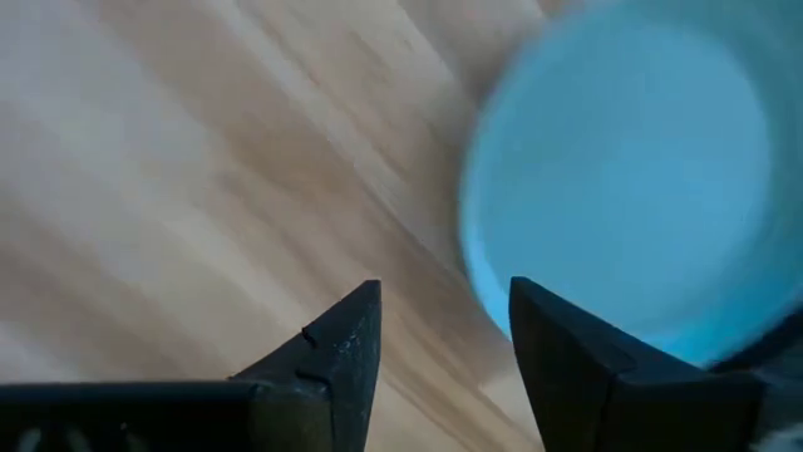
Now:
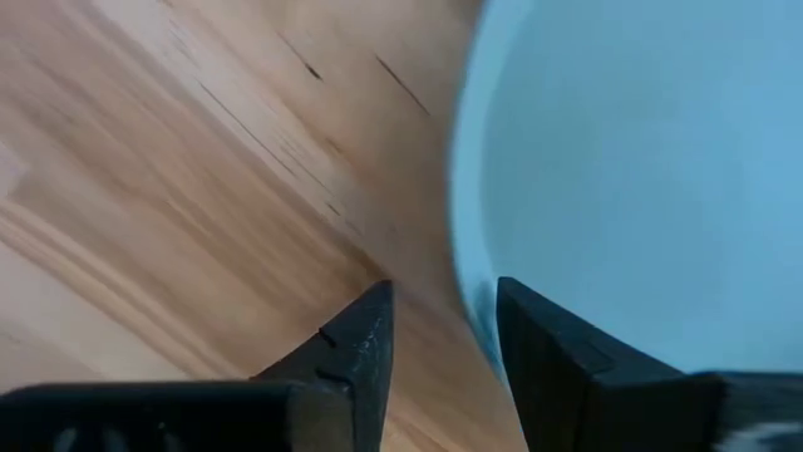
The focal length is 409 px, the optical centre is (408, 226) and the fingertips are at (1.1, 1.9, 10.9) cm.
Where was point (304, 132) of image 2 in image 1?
[378, 155]
